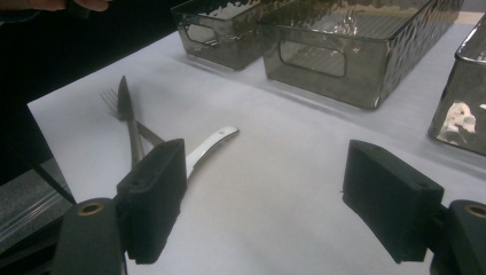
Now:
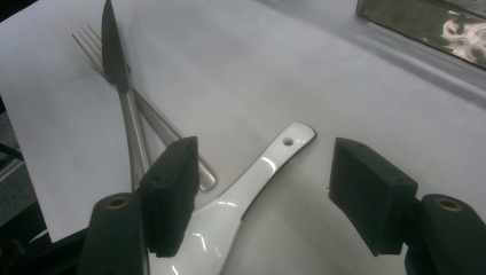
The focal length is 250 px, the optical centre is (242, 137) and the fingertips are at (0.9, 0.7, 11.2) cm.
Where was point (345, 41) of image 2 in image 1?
[260, 89]
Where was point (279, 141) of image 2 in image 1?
[217, 132]
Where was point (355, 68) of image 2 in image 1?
[264, 100]
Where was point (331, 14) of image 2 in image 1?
[254, 77]
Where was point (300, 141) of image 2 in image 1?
[228, 132]
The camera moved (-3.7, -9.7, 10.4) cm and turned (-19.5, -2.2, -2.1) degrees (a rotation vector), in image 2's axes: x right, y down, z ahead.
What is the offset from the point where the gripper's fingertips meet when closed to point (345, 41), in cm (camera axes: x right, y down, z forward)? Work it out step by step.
Match in image 1: (260, 89)
Lens distortion: small
Without the rotation = (260, 89) rotated by (19.5, 2.2, 2.1) degrees = (277, -9)
Disparity in x = 277 - 345 = -68 px
Pixels from centre = 277 - 242 = 35 px
Depth = (focal length * move right - pixels from centre * move ahead) / disparity = (250 * (-3.7) - 35 * 10.4) / (-68) = (-925 - 364) / (-68) = -1289 / (-68) = 19.0 cm
Right of the camera = (x - centre x) * depth / focal length = (345 - 242) * 19.0 / 250 = 7.8 cm
Down from the camera = (y - centre y) * depth / focal length = (41 - 137) * 19.0 / 250 = -7.3 cm
From the fingertips = (right, down, depth) - fingertips = (7.8, -7.3, 19.0) - (0.9, 0.7, 11.2) = (6.9, -8.0, 7.8) cm
Between the fingers? no
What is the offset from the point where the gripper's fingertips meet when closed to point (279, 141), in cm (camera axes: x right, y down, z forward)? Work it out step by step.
Match in image 1: (217, 132)
Lens distortion: small
Without the rotation = (217, 132) rotated by (19.5, 2.2, 2.1) degrees = (227, 42)
Disparity in y = 42 - 141 = -99 px
Pixels from centre = 42 - 137 = -95 px
Depth = (focal length * move down - pixels from centre * move ahead) / disparity = (250 * (-9.7) - (-95) * 10.4) / (-99) = (-2425 - (-988)) / (-99) = -1437 / (-99) = 14.5 cm
Right of the camera = (x - centre x) * depth / focal length = (279 - 242) * 14.5 / 250 = 2.1 cm
Down from the camera = (y - centre y) * depth / focal length = (141 - 137) * 14.5 / 250 = 0.2 cm
From the fingertips = (right, down, depth) - fingertips = (2.1, 0.2, 14.5) - (0.9, 0.7, 11.2) = (1.2, -0.5, 3.3) cm
Between the fingers? no
